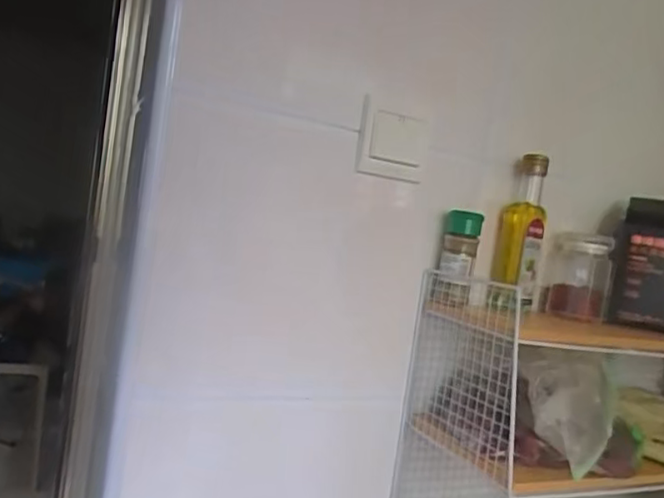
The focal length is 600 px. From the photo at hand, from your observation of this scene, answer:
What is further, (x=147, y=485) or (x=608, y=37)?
(x=608, y=37)

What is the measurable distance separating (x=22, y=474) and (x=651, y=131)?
7.551ft

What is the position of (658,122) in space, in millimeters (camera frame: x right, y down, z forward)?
(571, -221, 1076)

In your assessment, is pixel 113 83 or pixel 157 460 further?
pixel 113 83

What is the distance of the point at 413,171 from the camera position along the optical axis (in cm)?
67.2

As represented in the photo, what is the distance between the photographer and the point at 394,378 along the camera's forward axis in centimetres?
73.3

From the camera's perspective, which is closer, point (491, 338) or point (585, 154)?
point (491, 338)

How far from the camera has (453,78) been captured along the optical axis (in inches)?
22.84

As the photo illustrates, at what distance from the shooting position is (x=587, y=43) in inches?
31.03

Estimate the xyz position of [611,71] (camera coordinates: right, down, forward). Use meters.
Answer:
(0.408, -0.260, 0.894)

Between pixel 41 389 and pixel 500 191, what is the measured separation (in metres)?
2.11

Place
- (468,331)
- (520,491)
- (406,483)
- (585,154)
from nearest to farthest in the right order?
1. (520,491)
2. (468,331)
3. (406,483)
4. (585,154)

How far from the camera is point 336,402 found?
0.68 metres

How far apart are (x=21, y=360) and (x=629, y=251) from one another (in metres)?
1.88

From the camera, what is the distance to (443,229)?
69.5cm

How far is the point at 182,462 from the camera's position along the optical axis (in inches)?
25.65

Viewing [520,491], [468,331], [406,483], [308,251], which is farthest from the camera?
[308,251]

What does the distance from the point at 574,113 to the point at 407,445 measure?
61.1 centimetres

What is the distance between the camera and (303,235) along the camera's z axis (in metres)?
0.80

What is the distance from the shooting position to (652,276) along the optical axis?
0.73m

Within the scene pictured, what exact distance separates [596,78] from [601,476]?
575mm

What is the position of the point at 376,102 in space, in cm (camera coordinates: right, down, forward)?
(4.8, -15.7, 63.7)

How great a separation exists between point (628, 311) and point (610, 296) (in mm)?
27
